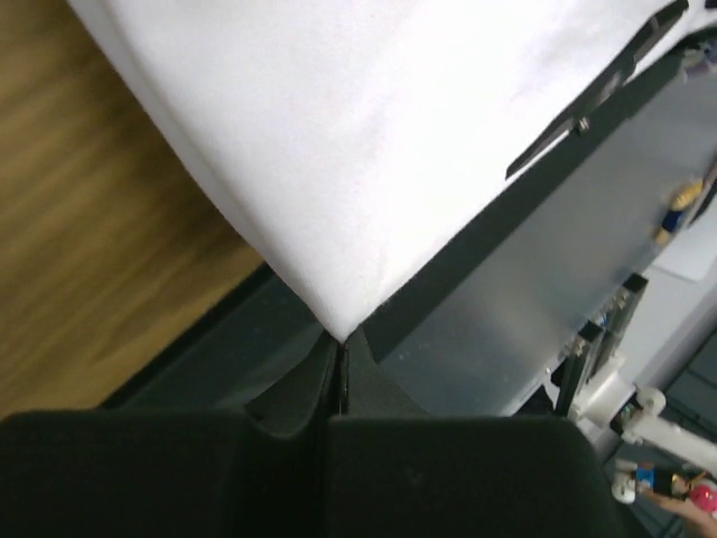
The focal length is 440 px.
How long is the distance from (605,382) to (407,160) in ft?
2.85

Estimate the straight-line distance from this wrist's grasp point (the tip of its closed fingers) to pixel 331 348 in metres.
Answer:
0.03

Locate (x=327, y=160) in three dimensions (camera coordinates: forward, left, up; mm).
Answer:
(136, 10, 35)

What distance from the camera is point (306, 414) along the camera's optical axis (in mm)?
73

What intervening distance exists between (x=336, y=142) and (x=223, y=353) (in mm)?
110

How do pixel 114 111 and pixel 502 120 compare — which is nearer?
pixel 114 111

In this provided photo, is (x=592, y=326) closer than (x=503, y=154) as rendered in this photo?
No

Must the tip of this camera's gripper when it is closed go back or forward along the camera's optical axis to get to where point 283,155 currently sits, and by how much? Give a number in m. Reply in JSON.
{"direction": "back", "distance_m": 0.022}

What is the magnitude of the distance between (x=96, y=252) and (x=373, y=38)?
10.7 centimetres

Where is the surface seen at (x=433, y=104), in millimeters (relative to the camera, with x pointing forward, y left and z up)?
(155, -25, 60)

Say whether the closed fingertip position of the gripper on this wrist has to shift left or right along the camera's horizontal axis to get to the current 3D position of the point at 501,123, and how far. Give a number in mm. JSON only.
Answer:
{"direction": "right", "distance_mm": 61}

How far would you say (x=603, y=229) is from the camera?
1.501ft

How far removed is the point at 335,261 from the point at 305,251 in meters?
0.01

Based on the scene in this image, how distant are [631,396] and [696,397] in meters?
1.47

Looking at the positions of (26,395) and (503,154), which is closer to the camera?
(26,395)

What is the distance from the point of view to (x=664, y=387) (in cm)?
199.5

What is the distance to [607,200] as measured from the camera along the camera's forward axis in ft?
1.36

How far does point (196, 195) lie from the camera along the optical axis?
14.5cm

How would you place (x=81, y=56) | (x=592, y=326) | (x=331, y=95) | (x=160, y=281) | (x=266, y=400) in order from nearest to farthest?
(x=266, y=400), (x=81, y=56), (x=331, y=95), (x=160, y=281), (x=592, y=326)

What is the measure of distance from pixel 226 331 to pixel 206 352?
1.2cm

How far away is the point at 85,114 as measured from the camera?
0.11 meters

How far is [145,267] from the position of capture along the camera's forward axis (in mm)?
147

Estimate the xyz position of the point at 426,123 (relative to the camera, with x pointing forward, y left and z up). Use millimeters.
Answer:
(155, -23, 53)

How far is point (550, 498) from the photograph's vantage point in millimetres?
29

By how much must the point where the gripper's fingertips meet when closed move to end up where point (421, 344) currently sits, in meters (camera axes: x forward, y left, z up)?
(0.173, -0.051, -0.033)

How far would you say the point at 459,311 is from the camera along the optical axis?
1.097ft

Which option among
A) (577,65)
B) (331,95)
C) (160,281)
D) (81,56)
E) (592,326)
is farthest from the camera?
(592,326)
